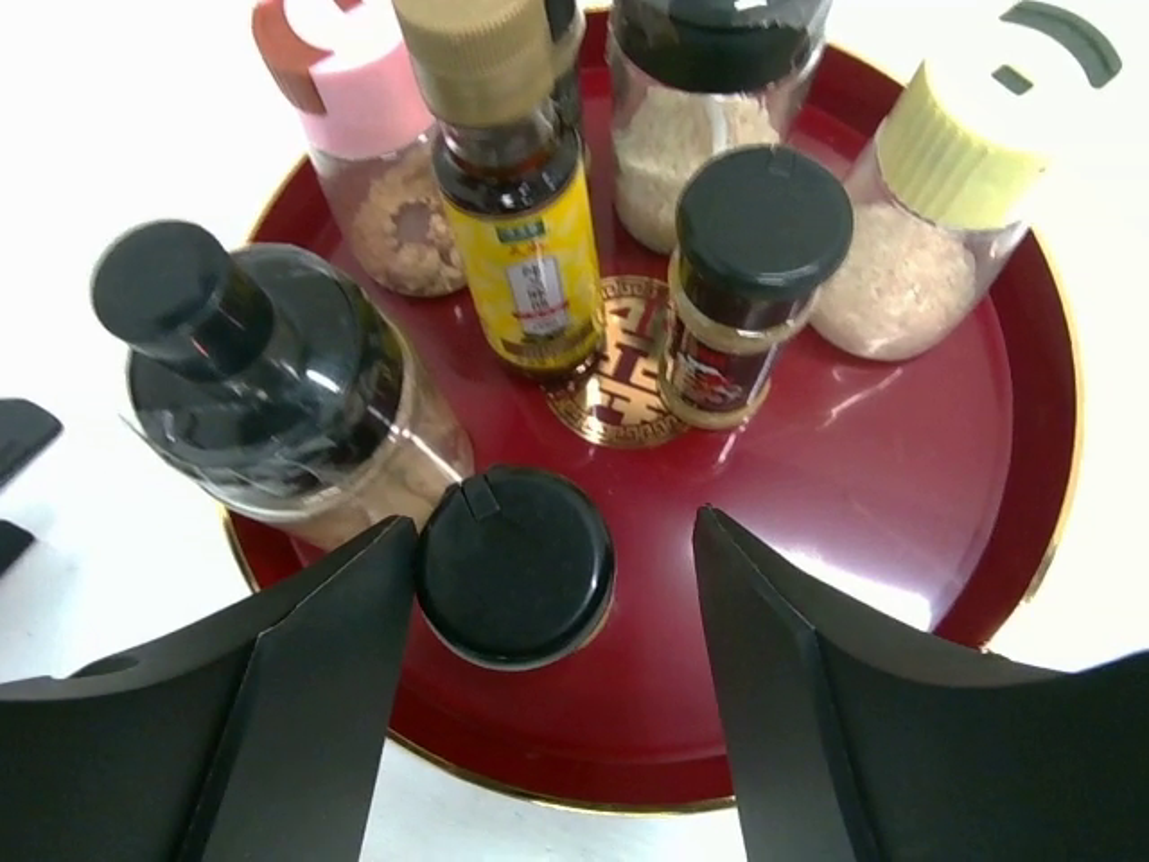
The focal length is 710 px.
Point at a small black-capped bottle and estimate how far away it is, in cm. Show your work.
Position in the image: (516, 548)
Opposite edges: (505, 668), (525, 468)
Size in pixels = sqrt((525 - 505)^2 + (668 - 468)^2) = 201 px
Physical size: about 3.9 cm
Depth = focal length * physical size / size in pixels = 710 * 3.9 / 201 = 13.8 cm
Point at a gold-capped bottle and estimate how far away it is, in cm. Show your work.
Position in the image: (508, 162)
Opposite edges: (445, 199), (581, 165)
Size in pixels = sqrt((581 - 445)^2 + (199 - 165)^2) = 140 px
Physical size: about 3.4 cm
Depth = focal length * physical size / size in pixels = 710 * 3.4 / 140 = 17.2 cm
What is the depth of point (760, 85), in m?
0.19
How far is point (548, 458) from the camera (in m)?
0.26
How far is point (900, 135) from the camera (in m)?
0.18
